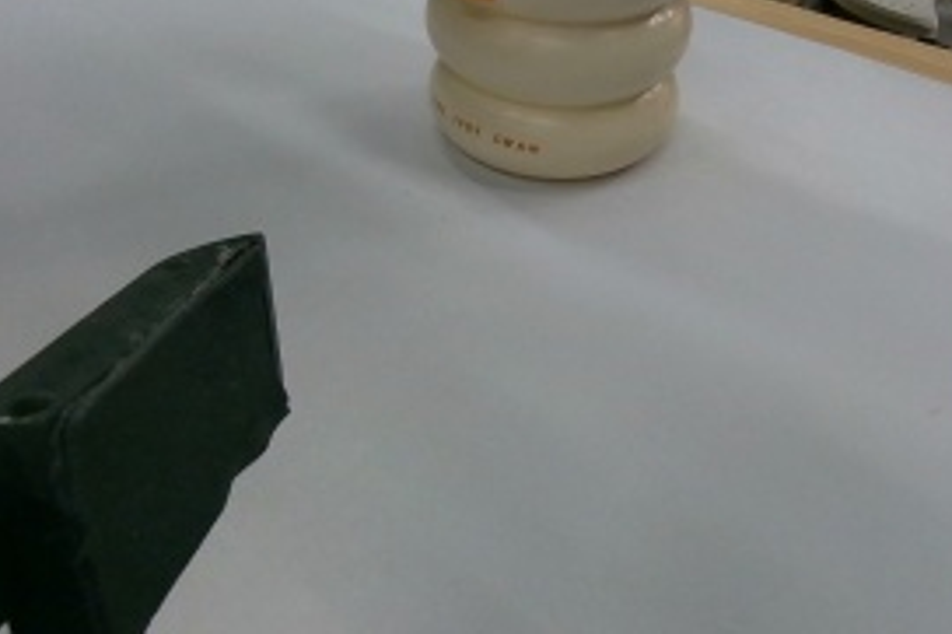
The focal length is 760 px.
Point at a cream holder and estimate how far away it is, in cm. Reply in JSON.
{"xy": [554, 12], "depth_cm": 25.1}
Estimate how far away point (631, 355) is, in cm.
23.0
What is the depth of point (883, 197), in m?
0.304
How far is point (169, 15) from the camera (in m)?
0.399
